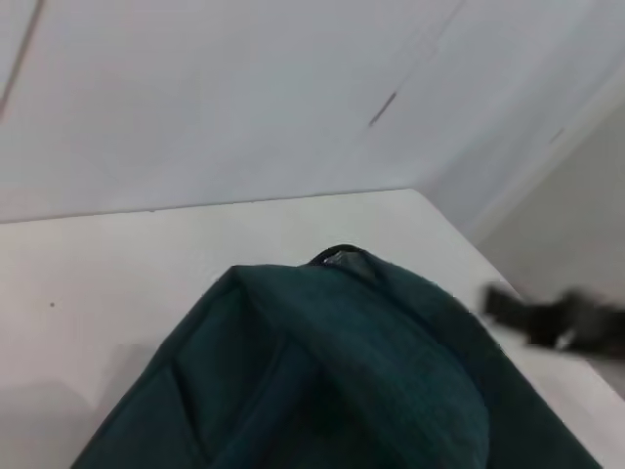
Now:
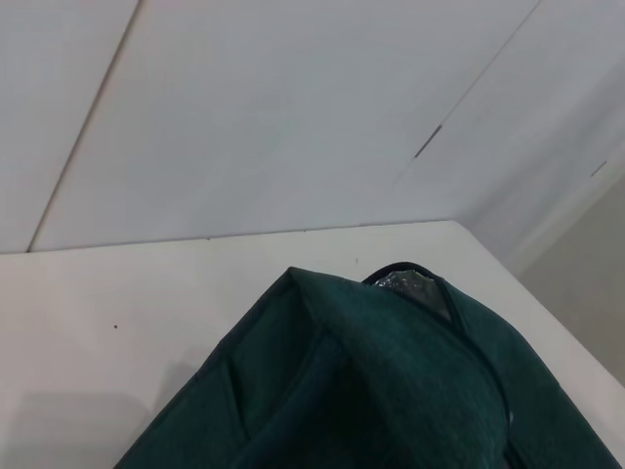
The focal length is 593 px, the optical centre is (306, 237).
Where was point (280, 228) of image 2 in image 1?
[231, 201]
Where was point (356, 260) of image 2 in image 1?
[311, 234]
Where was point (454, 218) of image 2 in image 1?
[412, 186]
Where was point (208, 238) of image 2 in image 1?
[154, 215]
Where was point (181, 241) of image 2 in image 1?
[124, 219]
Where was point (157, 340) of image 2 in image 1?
[97, 324]
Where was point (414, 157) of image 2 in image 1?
[368, 126]
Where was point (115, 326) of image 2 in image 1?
[53, 307]
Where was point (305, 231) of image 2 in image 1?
[258, 204]
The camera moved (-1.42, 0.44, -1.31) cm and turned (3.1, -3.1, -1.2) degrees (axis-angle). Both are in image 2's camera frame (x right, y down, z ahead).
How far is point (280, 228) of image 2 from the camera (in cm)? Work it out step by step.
Same point in image 1: (231, 201)
Lens distortion: small
Corrected for the turn = (231, 201) rotated by (-3.1, 3.1, 1.2) degrees = (264, 232)
Disparity in x = 264 - 280 = -16 px
Pixels from centre = 264 - 306 = -42 px
Depth = (focal length * move right - pixels from centre * move ahead) / disparity = (593 * (-1.42) - (-42) * (-1.31)) / (-16) = (-842.06 - 55.02) / (-16) = -897.08 / (-16) = 56.1 cm
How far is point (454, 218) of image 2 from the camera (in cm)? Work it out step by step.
Same point in image 1: (412, 186)
Lens distortion: small
Corrected for the turn = (412, 186) rotated by (-3.1, 3.1, 1.2) degrees = (446, 220)
Disparity in x = 446 - 454 = -8 px, too small to triangulate
Estimated depth ≈ 88.3 cm
